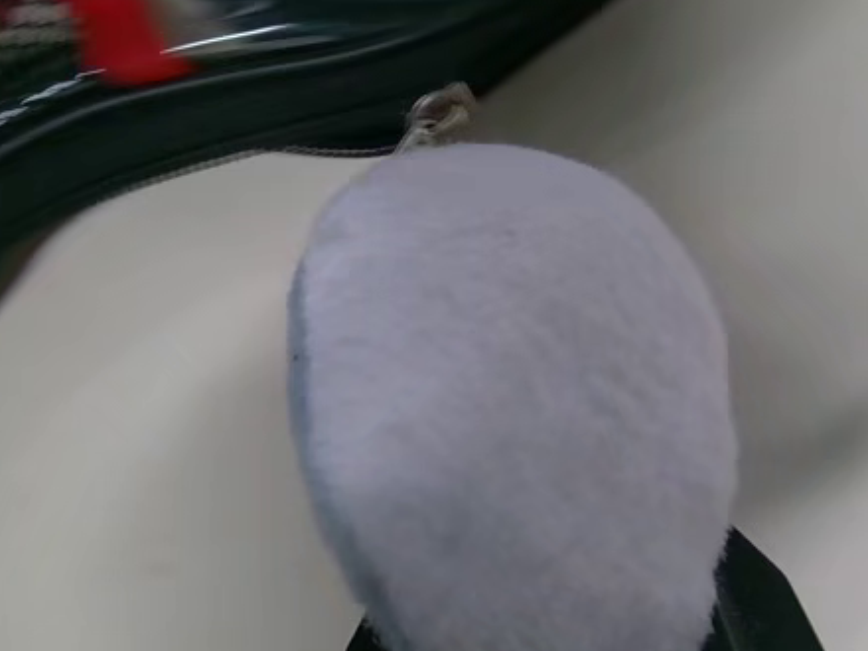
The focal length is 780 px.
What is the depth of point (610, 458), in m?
0.063
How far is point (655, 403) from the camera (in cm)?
6.5
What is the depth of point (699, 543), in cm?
6.6
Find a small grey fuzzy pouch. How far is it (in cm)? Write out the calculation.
Pixel: (517, 442)
Endpoints: (318, 515), (734, 470)
Apparent span = √((734 − 318)² + (515 − 470)²) = 418 px
True span ≈ 3.6 cm
Depth = focal length × true span ÷ apparent span = 780 × 3.6 ÷ 418 = 6.7 cm
